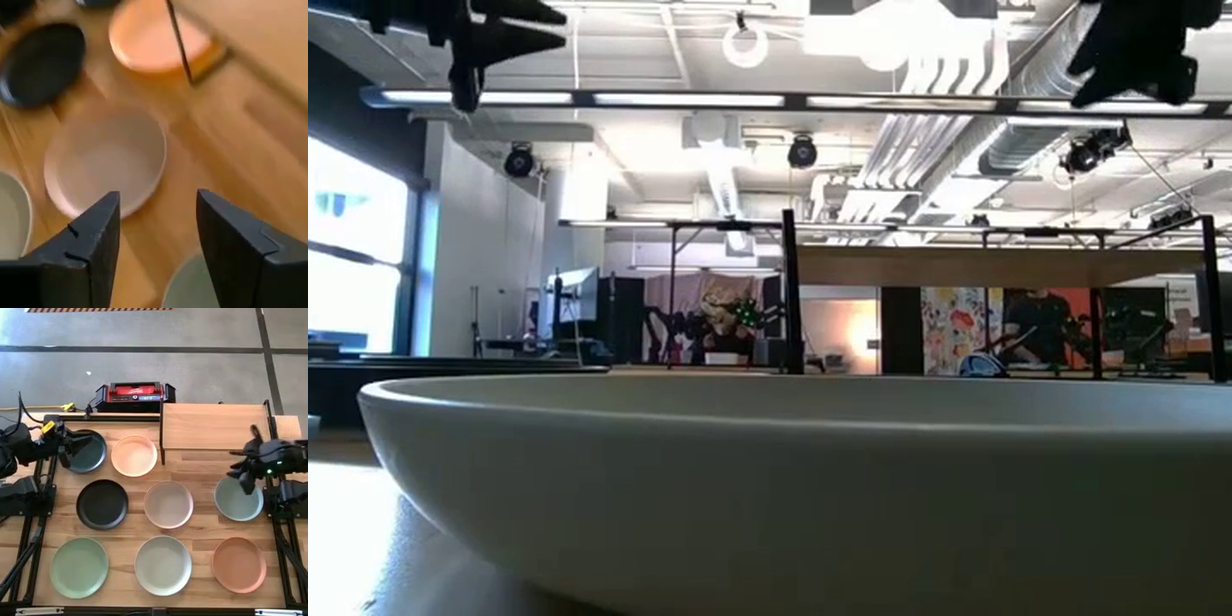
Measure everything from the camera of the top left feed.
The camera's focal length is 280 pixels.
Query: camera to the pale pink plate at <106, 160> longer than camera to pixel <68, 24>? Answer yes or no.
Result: No
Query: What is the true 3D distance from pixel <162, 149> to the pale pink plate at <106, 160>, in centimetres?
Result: About 8.6 centimetres
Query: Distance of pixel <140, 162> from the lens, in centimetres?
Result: About 39.3 centimetres
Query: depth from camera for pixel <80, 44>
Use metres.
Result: About 0.497 metres
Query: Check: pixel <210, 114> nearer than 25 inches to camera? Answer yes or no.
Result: Yes
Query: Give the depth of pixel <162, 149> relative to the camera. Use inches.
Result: About 15.4 inches
